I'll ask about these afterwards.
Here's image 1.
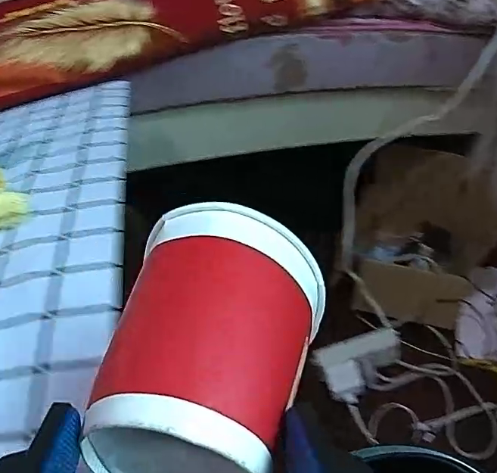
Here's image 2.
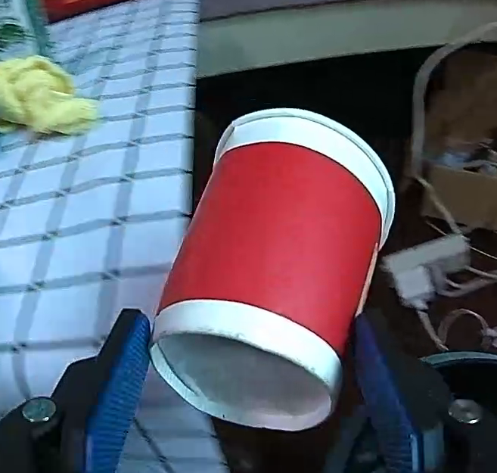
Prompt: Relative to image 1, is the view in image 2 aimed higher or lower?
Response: Lower.

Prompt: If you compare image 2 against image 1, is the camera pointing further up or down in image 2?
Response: Down.

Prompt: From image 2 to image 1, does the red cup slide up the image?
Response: No.

